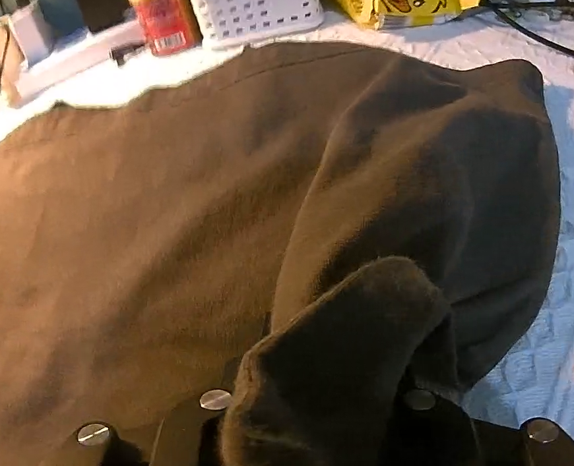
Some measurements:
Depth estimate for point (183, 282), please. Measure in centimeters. About 15.2 cm.
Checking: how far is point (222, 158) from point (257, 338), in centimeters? About 9.4 cm.
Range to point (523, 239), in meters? About 0.123 m.
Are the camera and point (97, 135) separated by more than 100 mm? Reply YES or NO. YES.
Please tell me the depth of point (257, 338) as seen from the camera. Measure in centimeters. About 13.0 cm.
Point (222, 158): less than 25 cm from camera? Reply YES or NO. YES.
